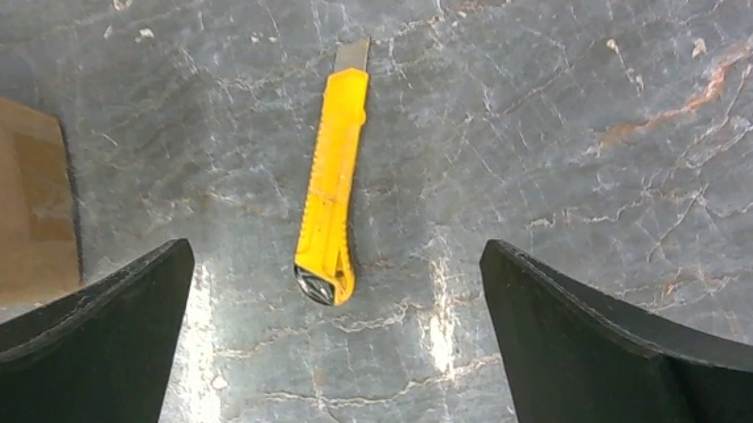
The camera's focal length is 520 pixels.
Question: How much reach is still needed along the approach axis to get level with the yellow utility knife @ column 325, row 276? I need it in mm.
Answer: 56 mm

